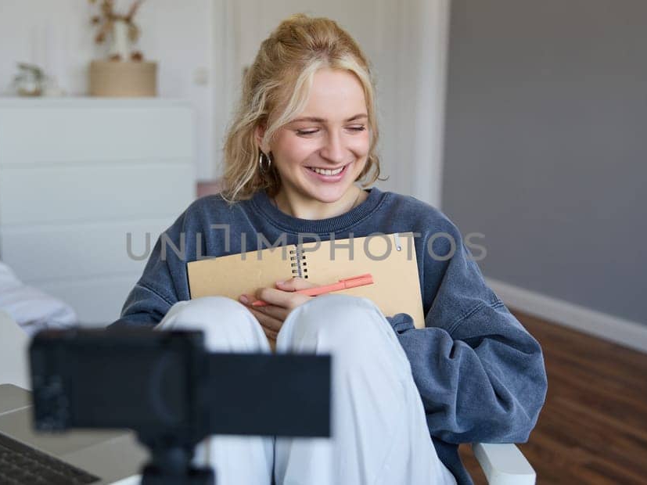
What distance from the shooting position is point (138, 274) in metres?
3.33

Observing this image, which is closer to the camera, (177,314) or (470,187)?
(177,314)

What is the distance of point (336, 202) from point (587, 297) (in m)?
2.35

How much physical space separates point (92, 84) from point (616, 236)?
77.7 inches

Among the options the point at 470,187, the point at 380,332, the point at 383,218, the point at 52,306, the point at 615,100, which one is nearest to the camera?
the point at 380,332

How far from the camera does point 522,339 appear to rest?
3.74 feet

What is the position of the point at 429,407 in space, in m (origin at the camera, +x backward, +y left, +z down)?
(-1.05, -0.12, 0.19)

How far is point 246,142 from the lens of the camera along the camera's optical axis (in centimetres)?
141

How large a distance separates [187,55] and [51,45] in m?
0.55

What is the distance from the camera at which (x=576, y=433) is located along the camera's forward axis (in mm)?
2514

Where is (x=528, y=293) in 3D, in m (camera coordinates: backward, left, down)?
(-3.79, -0.84, 0.21)

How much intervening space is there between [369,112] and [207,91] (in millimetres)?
2496

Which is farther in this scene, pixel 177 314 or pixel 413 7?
pixel 413 7

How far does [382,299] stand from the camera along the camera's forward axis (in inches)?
47.2

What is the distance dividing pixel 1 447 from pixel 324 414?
0.47 meters

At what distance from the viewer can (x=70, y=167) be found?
3.12 metres

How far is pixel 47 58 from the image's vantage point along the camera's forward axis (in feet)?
11.1

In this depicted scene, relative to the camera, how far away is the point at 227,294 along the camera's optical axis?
1227 mm

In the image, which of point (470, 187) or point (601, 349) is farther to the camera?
point (470, 187)

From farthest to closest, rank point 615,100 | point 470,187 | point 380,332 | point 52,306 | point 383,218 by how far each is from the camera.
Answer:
point 470,187
point 615,100
point 52,306
point 383,218
point 380,332

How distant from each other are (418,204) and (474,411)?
424 mm

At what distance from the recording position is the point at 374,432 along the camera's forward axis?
89 centimetres

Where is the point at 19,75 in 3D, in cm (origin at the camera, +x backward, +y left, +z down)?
(-326, 108, -59)
